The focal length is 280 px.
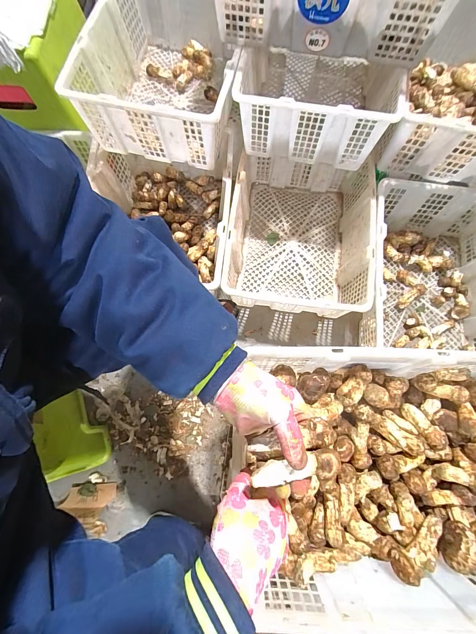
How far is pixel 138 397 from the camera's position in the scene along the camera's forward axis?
0.72m

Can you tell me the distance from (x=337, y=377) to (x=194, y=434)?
0.40 meters

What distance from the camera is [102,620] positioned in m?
0.21

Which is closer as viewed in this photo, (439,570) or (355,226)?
(439,570)

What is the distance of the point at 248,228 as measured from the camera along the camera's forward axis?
0.87m

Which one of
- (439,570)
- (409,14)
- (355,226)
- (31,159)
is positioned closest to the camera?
(31,159)

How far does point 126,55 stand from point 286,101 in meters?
0.54

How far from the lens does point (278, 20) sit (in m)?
0.57

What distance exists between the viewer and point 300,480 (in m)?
0.27

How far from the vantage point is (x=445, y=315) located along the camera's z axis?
0.77 metres

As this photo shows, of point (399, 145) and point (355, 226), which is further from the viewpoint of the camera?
point (355, 226)

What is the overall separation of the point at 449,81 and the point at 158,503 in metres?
1.27

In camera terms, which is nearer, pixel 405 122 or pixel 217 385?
pixel 217 385

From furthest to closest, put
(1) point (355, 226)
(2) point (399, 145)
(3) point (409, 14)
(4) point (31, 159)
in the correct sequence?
(1) point (355, 226), (2) point (399, 145), (3) point (409, 14), (4) point (31, 159)

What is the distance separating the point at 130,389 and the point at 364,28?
939mm

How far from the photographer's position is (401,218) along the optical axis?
814 millimetres

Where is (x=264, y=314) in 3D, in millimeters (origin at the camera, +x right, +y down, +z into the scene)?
(75, -7, 786)

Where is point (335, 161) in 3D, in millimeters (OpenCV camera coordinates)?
(246, -394, 706)

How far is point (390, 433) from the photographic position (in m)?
0.47

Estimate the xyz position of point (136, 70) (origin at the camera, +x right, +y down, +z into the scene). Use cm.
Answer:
(-29.3, -71.2, 80.4)

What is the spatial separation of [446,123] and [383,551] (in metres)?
0.80

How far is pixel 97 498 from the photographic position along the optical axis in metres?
0.66

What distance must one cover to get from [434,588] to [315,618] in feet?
0.62
